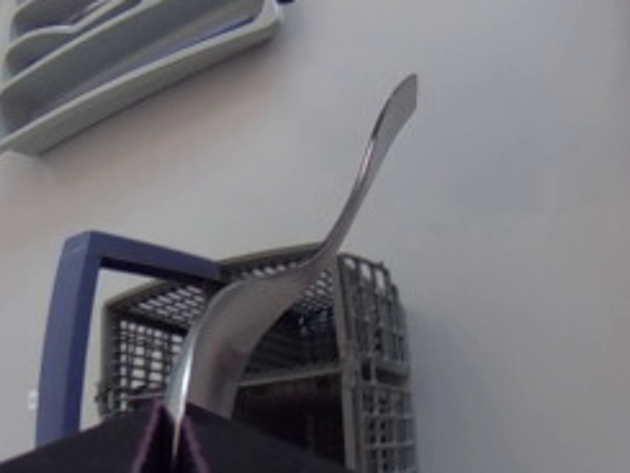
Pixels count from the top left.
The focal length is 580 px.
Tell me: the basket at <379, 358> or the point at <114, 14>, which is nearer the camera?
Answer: The basket at <379, 358>.
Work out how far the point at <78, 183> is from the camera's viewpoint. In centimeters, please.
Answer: ~55.2 centimeters.
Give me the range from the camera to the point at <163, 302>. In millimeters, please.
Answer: ~329 millimeters.
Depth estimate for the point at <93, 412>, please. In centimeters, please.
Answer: ~45.6 centimeters.
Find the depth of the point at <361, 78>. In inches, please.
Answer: ~17.2 inches.
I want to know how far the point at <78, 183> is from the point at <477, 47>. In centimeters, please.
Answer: ~39.9 centimeters.
